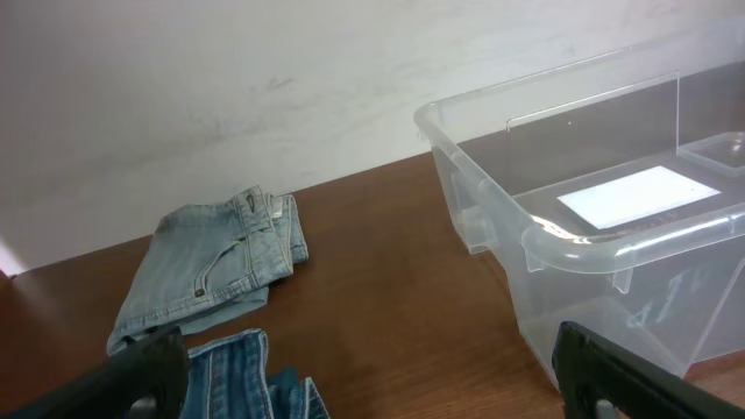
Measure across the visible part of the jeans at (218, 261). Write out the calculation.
Real size ~ 19.5 cm
Edges: (132, 285), (302, 238)
Size in the image = sqrt((302 - 132)**2 + (285 - 238)**2) = 176 px
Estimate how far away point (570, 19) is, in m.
0.57
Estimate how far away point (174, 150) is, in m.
0.58
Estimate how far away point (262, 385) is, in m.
0.23
